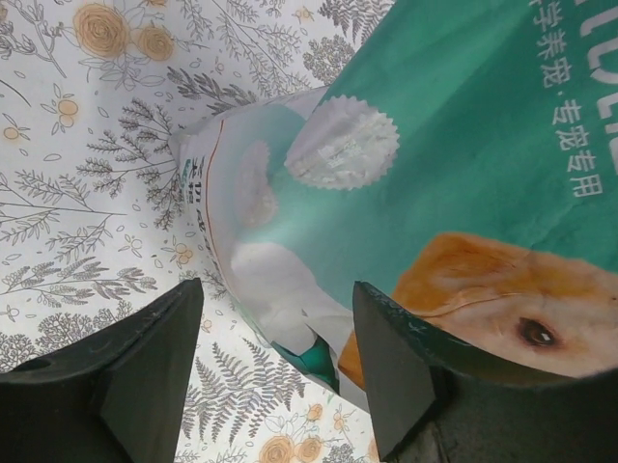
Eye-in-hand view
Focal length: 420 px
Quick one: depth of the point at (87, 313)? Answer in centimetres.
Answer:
Approx. 30.8 cm
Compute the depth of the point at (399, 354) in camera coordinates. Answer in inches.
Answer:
Approx. 3.6 in
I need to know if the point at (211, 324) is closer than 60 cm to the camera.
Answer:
Yep
